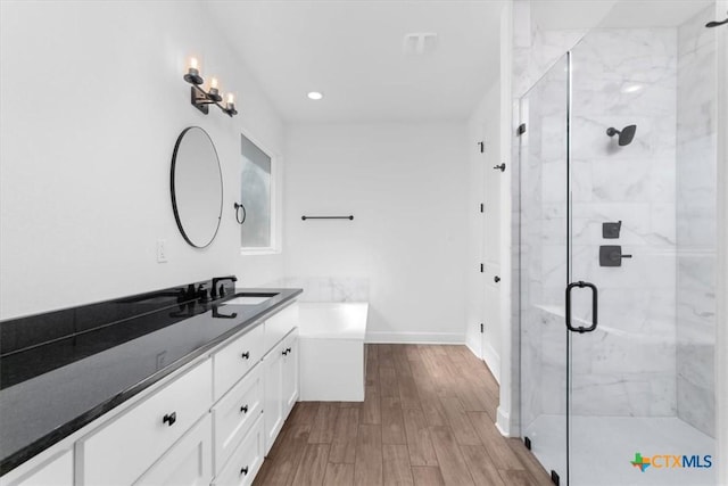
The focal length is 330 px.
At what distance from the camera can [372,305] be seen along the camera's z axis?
4012 mm

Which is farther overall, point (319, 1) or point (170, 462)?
point (319, 1)

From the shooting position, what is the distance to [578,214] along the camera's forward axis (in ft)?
5.70

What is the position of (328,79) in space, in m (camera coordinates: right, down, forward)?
(-0.32, -1.48, 2.99)

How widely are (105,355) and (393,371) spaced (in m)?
2.54

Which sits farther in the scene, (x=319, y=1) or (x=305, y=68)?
(x=305, y=68)

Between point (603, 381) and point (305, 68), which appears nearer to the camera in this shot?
point (603, 381)

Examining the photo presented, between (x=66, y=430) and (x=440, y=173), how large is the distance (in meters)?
3.88

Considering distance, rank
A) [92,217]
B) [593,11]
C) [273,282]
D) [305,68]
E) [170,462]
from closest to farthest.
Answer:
[170,462]
[92,217]
[593,11]
[305,68]
[273,282]

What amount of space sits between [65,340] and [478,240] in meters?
3.32

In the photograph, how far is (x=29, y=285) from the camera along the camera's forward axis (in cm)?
105

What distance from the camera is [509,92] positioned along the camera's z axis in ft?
6.89

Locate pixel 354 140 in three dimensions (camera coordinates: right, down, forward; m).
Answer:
(-0.12, -1.25, 4.05)

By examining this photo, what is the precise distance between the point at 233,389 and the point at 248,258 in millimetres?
1614

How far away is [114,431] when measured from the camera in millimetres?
741

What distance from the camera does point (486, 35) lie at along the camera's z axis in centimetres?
239

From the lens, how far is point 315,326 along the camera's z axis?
316 cm

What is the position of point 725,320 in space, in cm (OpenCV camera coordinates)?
(118, 25, 108)

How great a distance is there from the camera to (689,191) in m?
1.29

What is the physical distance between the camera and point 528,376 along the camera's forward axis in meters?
2.03

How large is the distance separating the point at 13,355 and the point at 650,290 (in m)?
2.43

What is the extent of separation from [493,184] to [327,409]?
2.37m

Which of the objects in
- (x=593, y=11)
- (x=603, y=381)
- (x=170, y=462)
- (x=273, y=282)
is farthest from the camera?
(x=273, y=282)
